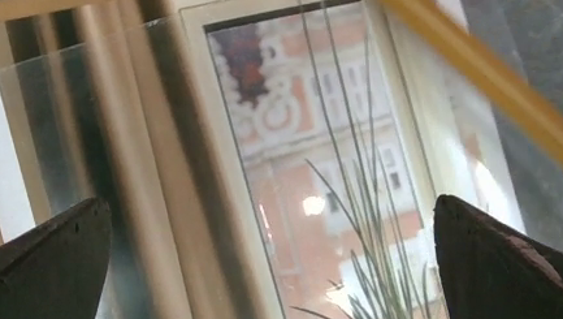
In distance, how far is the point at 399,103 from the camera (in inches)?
13.69

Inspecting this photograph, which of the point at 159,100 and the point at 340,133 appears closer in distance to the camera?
the point at 159,100

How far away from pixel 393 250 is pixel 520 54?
162 millimetres

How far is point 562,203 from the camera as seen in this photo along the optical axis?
0.380 metres

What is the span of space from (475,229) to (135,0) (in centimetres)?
24.9

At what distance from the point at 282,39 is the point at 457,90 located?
0.118 meters

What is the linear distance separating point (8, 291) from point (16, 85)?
22.9 cm

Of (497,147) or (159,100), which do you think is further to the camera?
(497,147)

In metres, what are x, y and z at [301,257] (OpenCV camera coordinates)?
(0.011, 0.056, 0.327)

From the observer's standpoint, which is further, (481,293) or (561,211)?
(561,211)

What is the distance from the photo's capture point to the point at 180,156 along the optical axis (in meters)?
0.312

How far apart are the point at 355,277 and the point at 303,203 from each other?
54 mm

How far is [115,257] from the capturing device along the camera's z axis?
0.301 metres

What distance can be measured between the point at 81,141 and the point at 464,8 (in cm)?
25.4

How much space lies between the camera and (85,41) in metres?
0.302

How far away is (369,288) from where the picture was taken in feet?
1.105

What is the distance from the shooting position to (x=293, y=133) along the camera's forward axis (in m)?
0.329

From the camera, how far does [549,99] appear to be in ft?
1.245

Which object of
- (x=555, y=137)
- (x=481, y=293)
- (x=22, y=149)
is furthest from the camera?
(x=555, y=137)

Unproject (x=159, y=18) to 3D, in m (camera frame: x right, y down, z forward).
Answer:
(-0.069, -0.079, 0.313)

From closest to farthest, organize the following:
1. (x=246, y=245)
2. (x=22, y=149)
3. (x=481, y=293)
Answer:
(x=481, y=293) → (x=22, y=149) → (x=246, y=245)

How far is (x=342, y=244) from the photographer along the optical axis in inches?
13.13

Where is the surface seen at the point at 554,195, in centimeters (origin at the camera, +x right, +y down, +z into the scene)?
(18.3, 2.4, 37.9)
